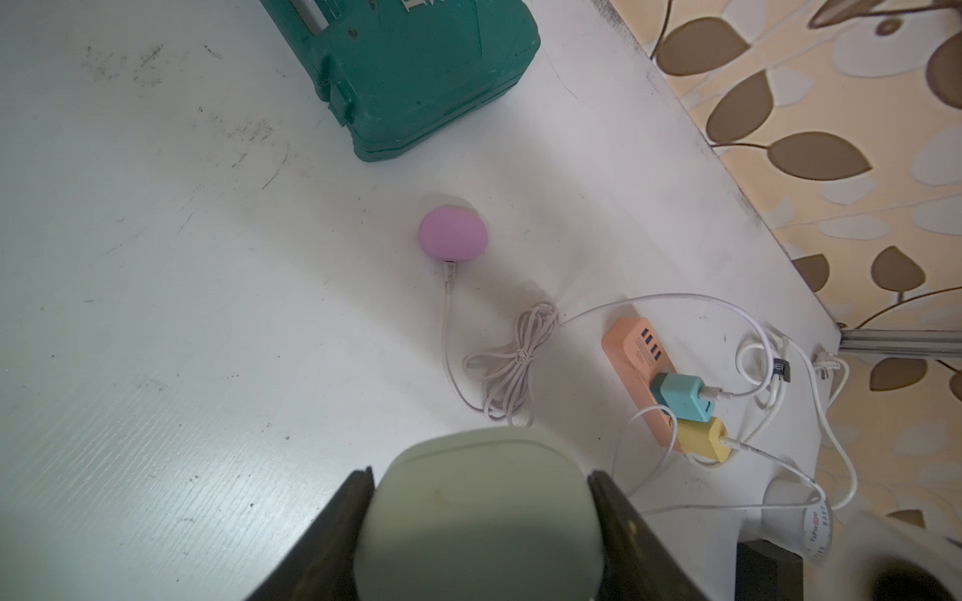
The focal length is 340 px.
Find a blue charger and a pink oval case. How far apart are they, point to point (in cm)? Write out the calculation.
Blue charger: at (681, 396), depth: about 33.4 cm
Pink oval case: at (453, 233), depth: about 28.1 cm
Difference across the image: about 26.5 cm
Depth difference = 33.4 - 28.1 = 5.3 cm
Distance = sqrt(difference across the image^2 + depth difference^2) = sqrt(26.5^2 + 5.3^2) = 27.0 cm
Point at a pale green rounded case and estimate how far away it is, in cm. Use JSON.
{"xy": [478, 521], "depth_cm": 6.9}
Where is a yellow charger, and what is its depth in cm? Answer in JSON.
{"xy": [703, 439], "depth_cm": 34.4}
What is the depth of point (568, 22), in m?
0.389
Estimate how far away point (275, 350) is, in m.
0.242
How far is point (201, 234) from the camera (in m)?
0.228
